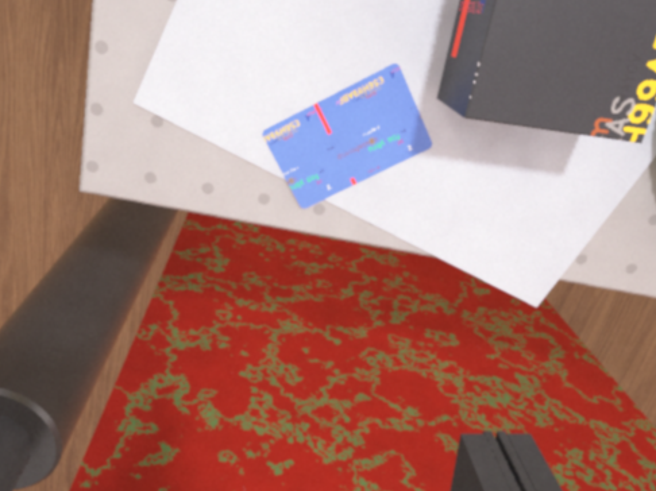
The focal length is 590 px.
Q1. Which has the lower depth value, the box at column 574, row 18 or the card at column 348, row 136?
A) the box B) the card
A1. A

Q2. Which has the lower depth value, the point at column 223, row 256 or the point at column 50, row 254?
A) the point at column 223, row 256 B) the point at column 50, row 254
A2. A

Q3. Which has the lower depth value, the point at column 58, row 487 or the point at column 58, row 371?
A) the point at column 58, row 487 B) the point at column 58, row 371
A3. B

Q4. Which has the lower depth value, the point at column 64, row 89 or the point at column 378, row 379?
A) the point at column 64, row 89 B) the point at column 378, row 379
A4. B

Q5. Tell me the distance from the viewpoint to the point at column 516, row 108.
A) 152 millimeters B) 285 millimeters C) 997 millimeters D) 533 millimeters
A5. B

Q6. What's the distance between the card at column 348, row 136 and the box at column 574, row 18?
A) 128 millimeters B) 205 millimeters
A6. A

